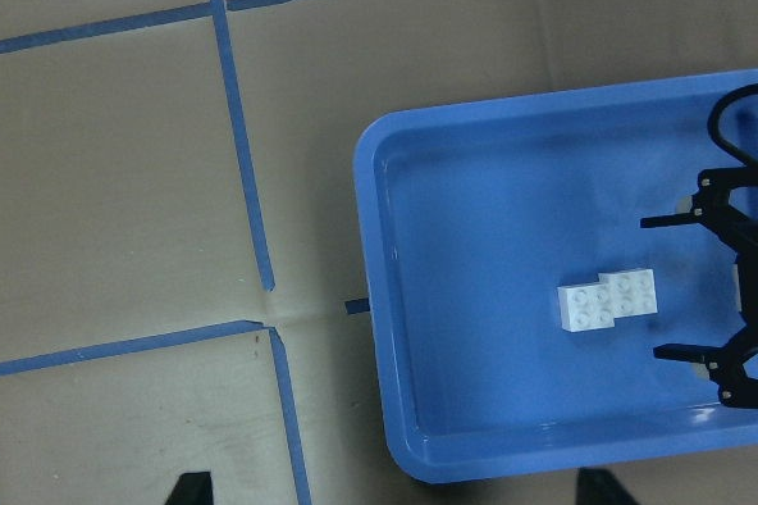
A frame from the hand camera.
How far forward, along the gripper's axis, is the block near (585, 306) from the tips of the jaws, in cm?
27.1 cm
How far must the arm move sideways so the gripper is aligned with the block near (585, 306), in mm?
Right 158 mm
